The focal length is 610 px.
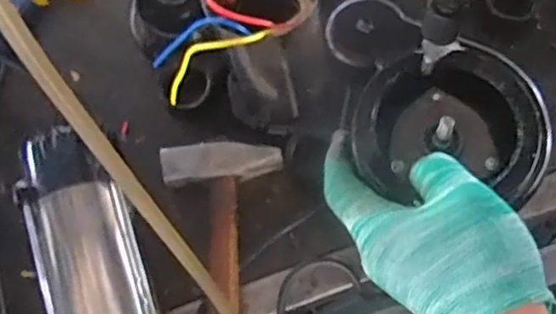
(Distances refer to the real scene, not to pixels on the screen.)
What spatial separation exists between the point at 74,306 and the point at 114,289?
3.8cm

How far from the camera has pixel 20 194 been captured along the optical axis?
0.525m

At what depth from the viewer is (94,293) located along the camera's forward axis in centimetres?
52.2

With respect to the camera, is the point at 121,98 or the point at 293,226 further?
the point at 121,98

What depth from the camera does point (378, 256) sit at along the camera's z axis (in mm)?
318

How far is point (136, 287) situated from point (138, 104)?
0.708 feet

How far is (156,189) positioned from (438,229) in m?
0.376

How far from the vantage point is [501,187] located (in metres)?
0.337

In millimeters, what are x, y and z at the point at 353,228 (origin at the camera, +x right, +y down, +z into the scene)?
(43, 40, 337)

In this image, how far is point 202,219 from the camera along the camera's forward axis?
0.620 meters

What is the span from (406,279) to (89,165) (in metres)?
0.325

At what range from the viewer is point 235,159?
0.583 m

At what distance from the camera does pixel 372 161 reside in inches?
13.91

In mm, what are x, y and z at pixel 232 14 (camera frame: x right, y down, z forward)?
(-32, -104, 461)

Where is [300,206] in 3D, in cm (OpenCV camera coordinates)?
(2.3, 4.8, 58.5)

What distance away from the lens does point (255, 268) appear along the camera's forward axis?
57.5 cm

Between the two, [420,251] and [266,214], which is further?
[266,214]

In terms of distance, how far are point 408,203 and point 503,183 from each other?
0.057 m

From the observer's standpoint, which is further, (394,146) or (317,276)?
(317,276)

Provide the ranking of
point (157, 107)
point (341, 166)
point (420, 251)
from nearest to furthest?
point (420, 251)
point (341, 166)
point (157, 107)

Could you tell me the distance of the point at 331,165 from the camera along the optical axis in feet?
1.211

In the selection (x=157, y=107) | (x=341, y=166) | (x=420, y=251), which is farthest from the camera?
(x=157, y=107)
